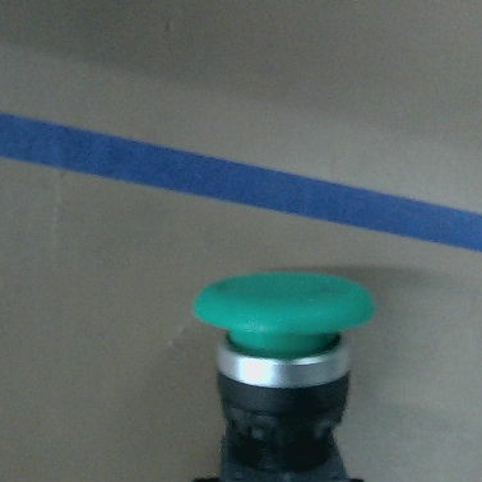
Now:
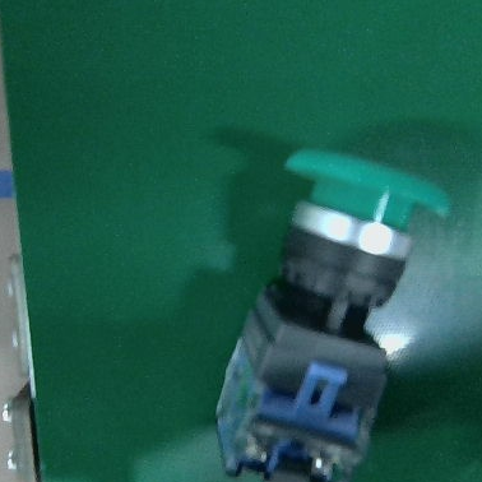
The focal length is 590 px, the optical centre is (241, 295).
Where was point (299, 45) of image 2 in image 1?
out of view
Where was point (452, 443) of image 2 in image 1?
out of view
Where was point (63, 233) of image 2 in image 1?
out of view
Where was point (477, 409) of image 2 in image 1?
out of view
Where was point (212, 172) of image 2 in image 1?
out of view
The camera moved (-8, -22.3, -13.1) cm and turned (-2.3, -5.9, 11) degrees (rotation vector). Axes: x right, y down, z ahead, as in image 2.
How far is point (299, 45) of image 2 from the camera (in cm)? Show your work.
Same point in image 1: out of view, so can't triangulate
Estimated depth: about 15.1 cm
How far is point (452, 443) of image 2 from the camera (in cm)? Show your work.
Same point in image 1: out of view, so can't triangulate
Estimated depth: about 17.6 cm
